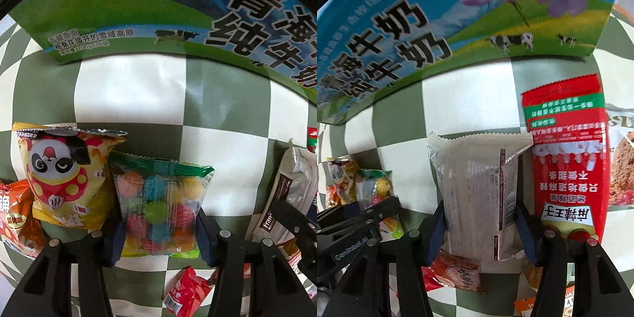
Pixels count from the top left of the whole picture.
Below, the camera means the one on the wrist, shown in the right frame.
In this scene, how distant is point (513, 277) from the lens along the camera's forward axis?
11.1 cm

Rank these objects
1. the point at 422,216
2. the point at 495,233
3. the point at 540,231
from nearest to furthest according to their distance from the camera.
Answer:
the point at 540,231 < the point at 495,233 < the point at 422,216

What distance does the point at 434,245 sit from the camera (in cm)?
7.4

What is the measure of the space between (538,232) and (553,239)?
10 mm

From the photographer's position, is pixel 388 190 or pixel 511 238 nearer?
pixel 511 238

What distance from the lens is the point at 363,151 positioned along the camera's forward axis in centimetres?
14.6

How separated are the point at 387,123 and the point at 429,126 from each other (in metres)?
0.06

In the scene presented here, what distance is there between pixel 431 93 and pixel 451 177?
73 mm

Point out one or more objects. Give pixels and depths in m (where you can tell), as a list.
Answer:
- oat cookie packet (626, 165)
- long red packet (568, 158)
- brown-red packet (458, 273)
- silver-white wrapped packet (480, 190): 0.090 m

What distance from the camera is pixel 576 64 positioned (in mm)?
80

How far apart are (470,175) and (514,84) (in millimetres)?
69

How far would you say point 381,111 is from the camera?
0.13 metres

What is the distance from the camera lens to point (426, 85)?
115 millimetres

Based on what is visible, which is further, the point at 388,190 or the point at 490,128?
the point at 388,190

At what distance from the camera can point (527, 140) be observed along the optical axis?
3.58 inches

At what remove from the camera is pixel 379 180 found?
0.14 metres

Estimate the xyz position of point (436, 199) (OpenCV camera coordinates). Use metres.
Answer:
(-0.033, 0.034, 0.119)

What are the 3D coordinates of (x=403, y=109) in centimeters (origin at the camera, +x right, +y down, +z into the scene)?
(-6.6, -4.6, 12.3)
